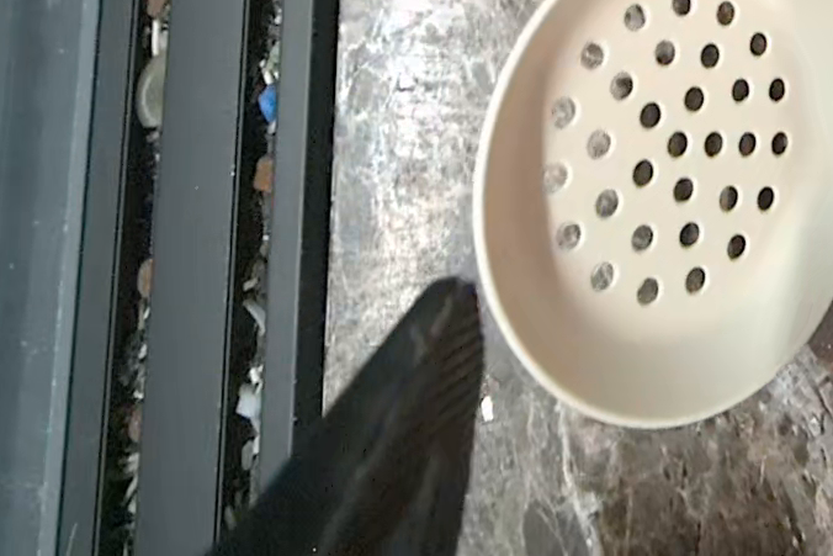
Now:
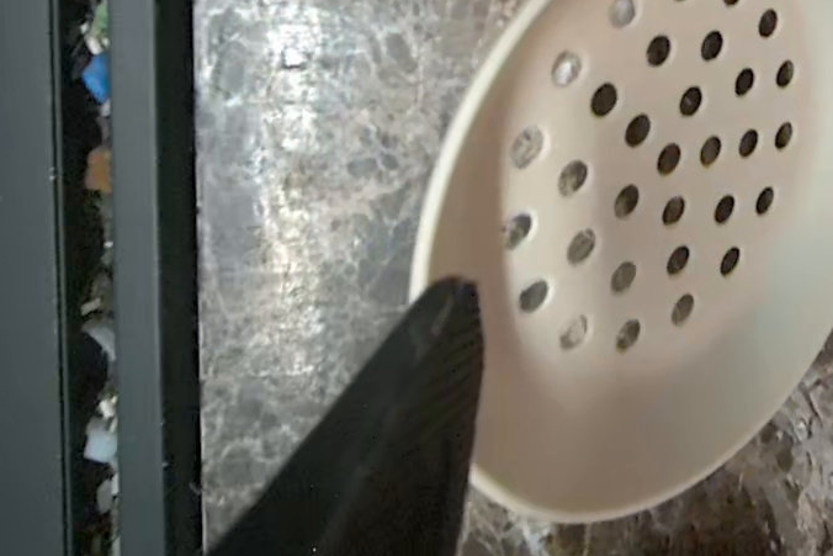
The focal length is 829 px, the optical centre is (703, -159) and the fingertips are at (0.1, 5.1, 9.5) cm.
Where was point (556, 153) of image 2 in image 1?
[585, 120]
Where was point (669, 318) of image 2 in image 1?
[683, 284]
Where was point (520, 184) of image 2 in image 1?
[558, 140]
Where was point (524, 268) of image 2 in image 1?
[561, 211]
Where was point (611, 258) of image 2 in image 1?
[632, 219]
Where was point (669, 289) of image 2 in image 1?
[682, 258]
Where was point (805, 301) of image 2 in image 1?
[803, 285]
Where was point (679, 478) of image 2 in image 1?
[698, 411]
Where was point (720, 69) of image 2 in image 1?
[718, 76]
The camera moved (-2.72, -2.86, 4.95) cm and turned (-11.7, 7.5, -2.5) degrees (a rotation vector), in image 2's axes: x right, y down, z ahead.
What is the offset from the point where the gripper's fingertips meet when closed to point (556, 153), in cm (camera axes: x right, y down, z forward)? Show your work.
In image 1: (585, 120)
Lens distortion: small
With the camera's turn undone = (585, 120) rotated by (11.7, -7.5, 2.5) degrees = (471, -61)
Parallax in y = -61 − 153 = -214 px
Pixels from centre = -61 − (-159) = 98 px
Depth = (focal length × move down − pixels from centre × move ahead) / parallax = (829 × (-2.86) − 98 × 4.95) / (-214) = (-2370.94 − 485.1) / (-214) = -2856.04 / (-214) = 13.3 cm
Right of the camera ≈ -2.4 cm
Down from the camera ≈ 4.7 cm
From the fingertips = (right, down, depth) − fingertips = (-2.4, 4.7, 13.3) − (0.1, 5.1, 9.5) = (-2.5, -0.4, 3.8) cm
Would closing now pinch that exact spot? no
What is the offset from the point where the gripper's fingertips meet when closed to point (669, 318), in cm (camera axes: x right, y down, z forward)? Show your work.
In image 1: (683, 284)
Lens distortion: small
With the camera's turn undone = (683, 284) rotated by (11.7, -7.5, 2.5) degrees = (565, 86)
Parallax in y = 86 − 318 = -232 px
Pixels from centre = 86 − (-159) = 245 px
Depth = (focal length × move down − pixels from centre × move ahead) / parallax = (829 × (-2.86) − 245 × 4.95) / (-232) = (-2370.94 − 1212.75) / (-232) = -3583.69 / (-232) = 15.4 cm
Right of the camera ≈ -0.6 cm
Down from the camera ≈ 8.3 cm
From the fingertips = (right, down, depth) − fingertips = (-0.6, 8.3, 15.4) − (0.1, 5.1, 9.5) = (-0.7, 3.2, 5.9) cm
Would closing now pinch that exact spot? no
